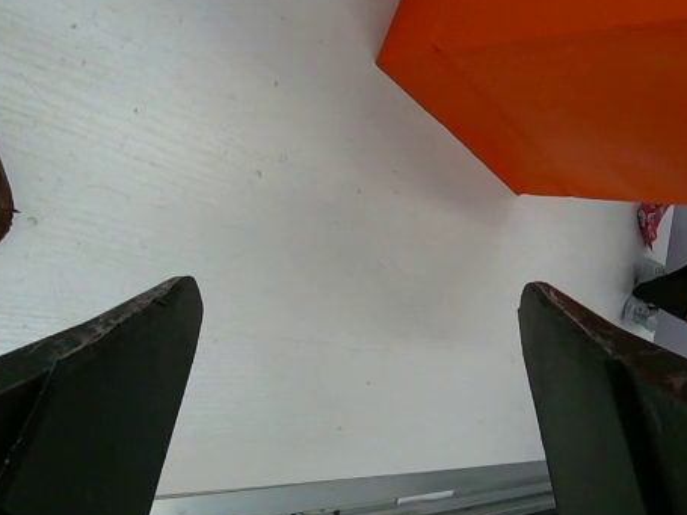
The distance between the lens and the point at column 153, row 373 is 12.5 centimeters.
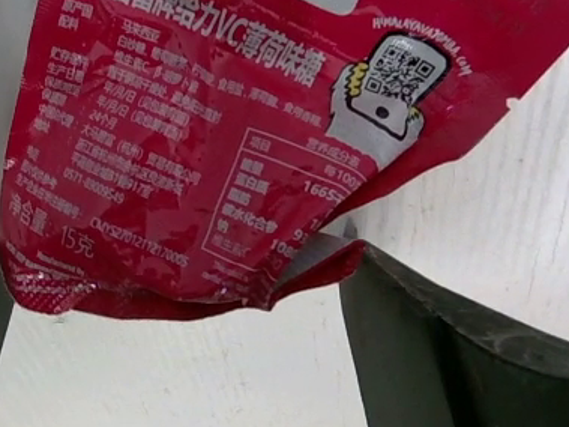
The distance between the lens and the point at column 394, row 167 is 12.0 centimeters.
